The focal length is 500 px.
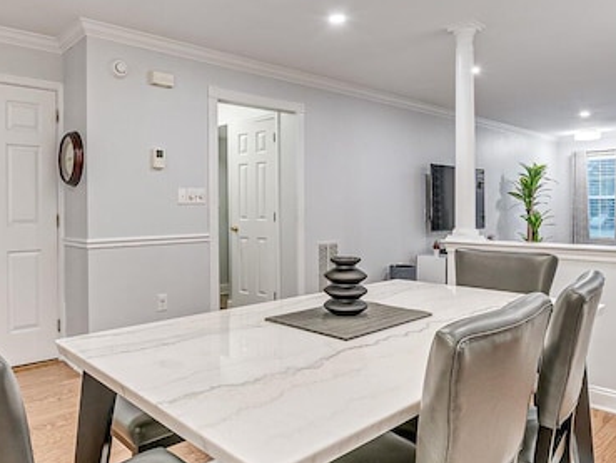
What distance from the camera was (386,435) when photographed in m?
1.44

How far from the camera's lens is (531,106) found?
629 centimetres

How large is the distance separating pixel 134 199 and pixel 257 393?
105 inches

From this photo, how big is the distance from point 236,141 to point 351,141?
1198 mm

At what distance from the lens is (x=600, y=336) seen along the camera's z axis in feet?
9.76

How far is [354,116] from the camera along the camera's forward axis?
16.8 feet

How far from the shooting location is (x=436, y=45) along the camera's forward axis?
3.81m

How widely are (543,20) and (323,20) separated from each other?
1454 mm

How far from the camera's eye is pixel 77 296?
3.37 m

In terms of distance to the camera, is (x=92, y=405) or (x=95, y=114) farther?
(x=95, y=114)

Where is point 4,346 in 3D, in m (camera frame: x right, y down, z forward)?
(-2.07, 0.78, 3.32)

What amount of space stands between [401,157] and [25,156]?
3.85 m

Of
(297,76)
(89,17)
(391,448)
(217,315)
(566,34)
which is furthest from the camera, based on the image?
(297,76)

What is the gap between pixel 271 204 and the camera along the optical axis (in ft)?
15.9

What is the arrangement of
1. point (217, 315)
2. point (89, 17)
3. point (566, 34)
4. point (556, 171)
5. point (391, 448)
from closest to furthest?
1. point (391, 448)
2. point (217, 315)
3. point (89, 17)
4. point (566, 34)
5. point (556, 171)

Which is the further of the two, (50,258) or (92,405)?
(50,258)

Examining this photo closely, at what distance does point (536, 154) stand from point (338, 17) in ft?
21.3

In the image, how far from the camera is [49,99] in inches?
135

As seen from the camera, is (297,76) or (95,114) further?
(297,76)

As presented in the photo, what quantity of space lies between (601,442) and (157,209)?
2.93 m

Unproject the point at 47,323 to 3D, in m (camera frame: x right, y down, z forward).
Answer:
(-1.87, 0.65, 3.51)

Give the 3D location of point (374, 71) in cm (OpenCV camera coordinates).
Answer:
(59, -146, 452)

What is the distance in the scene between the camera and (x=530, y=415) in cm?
166
